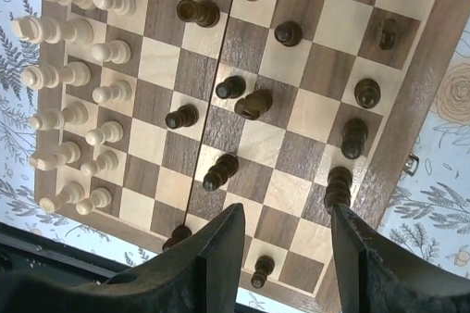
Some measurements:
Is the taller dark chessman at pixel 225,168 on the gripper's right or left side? It's left for the taller dark chessman at pixel 225,168.
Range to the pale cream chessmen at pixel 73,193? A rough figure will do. Estimated at 30 cm.
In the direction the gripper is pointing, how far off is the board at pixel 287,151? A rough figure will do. Looks like 9 cm.
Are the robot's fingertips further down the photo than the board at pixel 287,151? Yes.
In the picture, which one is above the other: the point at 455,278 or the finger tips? In the picture, the finger tips are above the point at 455,278.
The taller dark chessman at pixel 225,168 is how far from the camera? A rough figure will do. About 25 cm from the camera.
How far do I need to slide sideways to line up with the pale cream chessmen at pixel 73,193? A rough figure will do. From here, 18 cm to the left.
